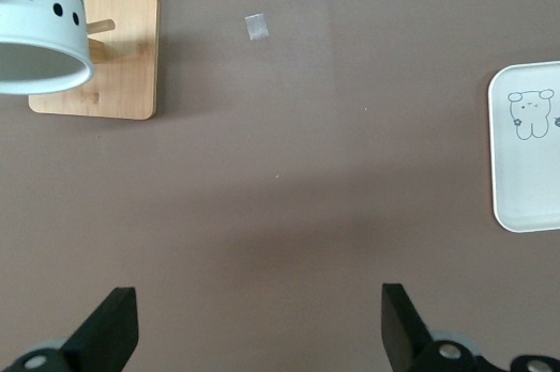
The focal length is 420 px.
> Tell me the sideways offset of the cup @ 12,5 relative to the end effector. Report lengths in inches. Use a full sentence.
Measured left/right from the fingertips, the cup @ 12,5 sits 6.1 in to the left.
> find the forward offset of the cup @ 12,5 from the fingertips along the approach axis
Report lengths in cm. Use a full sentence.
The along-axis distance from the fingertips to the cup @ 12,5 works out to 9.3 cm.
